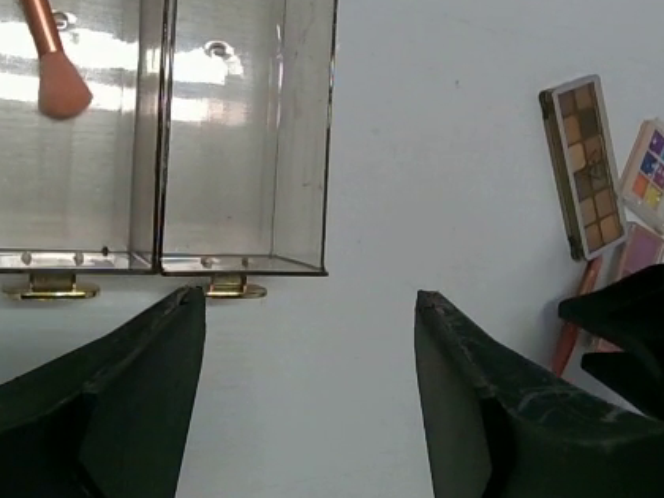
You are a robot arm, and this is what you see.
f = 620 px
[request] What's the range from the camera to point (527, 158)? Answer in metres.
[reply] It's about 0.434 m away.
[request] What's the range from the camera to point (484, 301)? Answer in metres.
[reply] 0.427 m or so.
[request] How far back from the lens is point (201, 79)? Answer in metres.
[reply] It's about 0.322 m away.
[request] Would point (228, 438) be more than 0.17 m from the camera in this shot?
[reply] yes
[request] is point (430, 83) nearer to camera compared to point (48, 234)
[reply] no
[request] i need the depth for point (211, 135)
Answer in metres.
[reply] I'd estimate 0.327 m.
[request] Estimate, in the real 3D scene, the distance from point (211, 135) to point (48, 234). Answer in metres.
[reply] 0.095 m or so.
